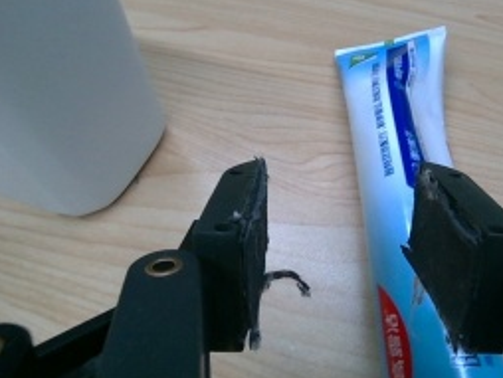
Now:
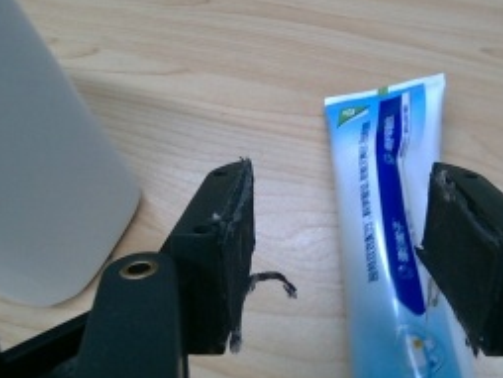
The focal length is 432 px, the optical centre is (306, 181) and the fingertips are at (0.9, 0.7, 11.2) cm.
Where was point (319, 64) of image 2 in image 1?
[329, 24]
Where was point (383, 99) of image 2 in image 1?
[390, 48]
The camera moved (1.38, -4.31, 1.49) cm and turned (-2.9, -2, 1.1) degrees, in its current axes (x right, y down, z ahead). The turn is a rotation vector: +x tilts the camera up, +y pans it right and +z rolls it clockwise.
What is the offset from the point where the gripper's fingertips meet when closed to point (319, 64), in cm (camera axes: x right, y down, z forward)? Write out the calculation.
Same point in image 1: (329, 24)
Lens distortion: small
Corrected for the turn = (329, 24) rotated by (2.9, 2, -1.1) degrees = (341, -2)
Shift in y = -2 - 64 = -66 px
Pixels from centre = -2 - 181 = -183 px
Depth = (focal length × move down - pixels from centre × move ahead) / shift = (432 × (-4.31) - (-183) × 1.49) / (-66) = (-1861.92 - (-272.67)) / (-66) = -1589.25 / (-66) = 24.1 cm
Right of the camera = (x - centre x) × depth / focal length = (319 - 306) × 24.1 / 432 = 0.7 cm
Down from the camera = (y - centre y) × depth / focal length = (64 - 181) × 24.1 / 432 = -6.5 cm
Offset = (right, down, depth) - fingertips = (0.7, -6.5, 24.1) - (0.9, 0.7, 11.2) = (-0.2, -7.2, 12.9) cm
Between the fingers? no
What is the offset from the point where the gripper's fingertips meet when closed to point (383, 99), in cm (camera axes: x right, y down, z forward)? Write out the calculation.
Same point in image 1: (390, 48)
Lens distortion: small
Corrected for the turn = (390, 48) rotated by (2.9, 2, -1.1) degrees = (405, 21)
Shift in y = 21 - 99 = -78 px
Pixels from centre = 21 - 181 = -160 px
Depth = (focal length × move down - pixels from centre × move ahead) / shift = (432 × (-4.31) - (-160) × 1.49) / (-78) = (-1861.92 - (-238.4)) / (-78) = -1623.52 / (-78) = 20.8 cm
Right of the camera = (x - centre x) × depth / focal length = (383 - 306) × 20.8 / 432 = 3.7 cm
Down from the camera = (y - centre y) × depth / focal length = (99 - 181) × 20.8 / 432 = -3.9 cm
Offset = (right, down, depth) - fingertips = (3.7, -3.9, 20.8) - (0.9, 0.7, 11.2) = (2.8, -4.6, 9.6) cm
Between the fingers? no
